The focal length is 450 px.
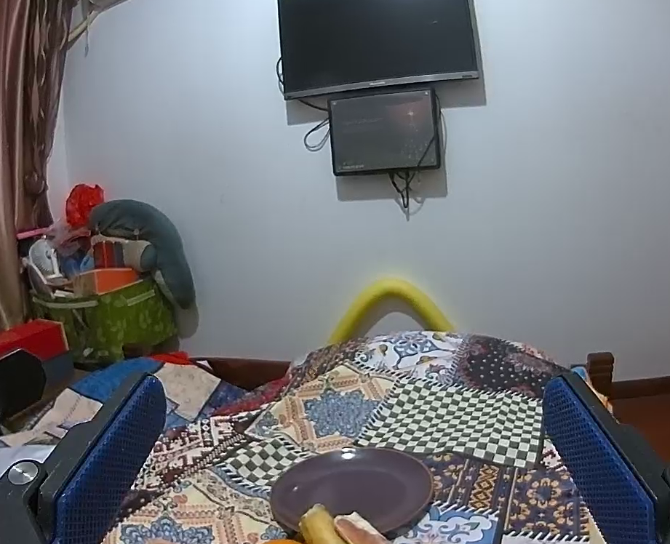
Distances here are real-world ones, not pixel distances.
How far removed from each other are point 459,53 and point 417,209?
0.589 metres

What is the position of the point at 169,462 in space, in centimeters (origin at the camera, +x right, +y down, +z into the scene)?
(-23.5, 27.0, 56.6)

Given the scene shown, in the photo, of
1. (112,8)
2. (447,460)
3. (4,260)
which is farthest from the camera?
(112,8)

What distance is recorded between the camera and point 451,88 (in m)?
1.480

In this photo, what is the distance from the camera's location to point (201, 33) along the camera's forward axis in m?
1.704

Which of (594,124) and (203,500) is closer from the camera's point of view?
(203,500)

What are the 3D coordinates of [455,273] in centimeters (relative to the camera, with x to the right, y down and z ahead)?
(44.4, 0.8, 163.3)

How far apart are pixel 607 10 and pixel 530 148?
64.6 centimetres

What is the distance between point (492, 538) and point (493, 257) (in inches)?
51.36

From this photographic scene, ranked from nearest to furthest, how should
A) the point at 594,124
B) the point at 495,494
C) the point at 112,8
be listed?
the point at 495,494 < the point at 594,124 < the point at 112,8

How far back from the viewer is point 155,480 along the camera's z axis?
0.526 m

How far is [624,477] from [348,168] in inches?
61.62

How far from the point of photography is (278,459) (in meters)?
0.590

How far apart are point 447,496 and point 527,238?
1.255 m

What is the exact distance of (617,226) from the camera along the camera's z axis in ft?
4.641

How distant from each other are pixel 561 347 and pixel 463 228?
2.012ft

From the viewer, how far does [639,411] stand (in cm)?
141.7

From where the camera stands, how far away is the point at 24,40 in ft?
5.335

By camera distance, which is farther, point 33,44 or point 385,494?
point 33,44

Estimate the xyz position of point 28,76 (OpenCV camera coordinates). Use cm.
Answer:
(-153.6, -94.7, 170.0)

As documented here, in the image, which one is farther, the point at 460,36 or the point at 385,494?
the point at 460,36

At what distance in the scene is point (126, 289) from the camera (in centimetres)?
170.6

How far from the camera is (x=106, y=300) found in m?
1.596
